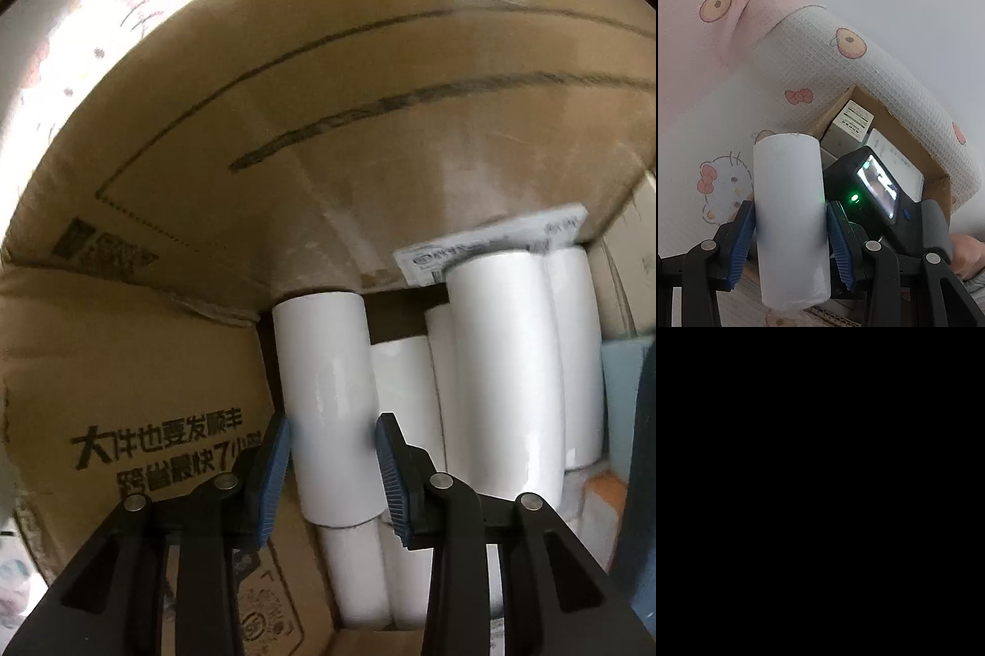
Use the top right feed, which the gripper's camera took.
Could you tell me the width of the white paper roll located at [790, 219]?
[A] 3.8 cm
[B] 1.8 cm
A
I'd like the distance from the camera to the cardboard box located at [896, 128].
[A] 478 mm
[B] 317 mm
B
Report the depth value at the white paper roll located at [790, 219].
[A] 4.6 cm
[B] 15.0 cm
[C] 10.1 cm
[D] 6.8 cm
C
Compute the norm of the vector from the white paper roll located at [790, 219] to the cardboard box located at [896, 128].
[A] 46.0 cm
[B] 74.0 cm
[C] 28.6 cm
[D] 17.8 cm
C
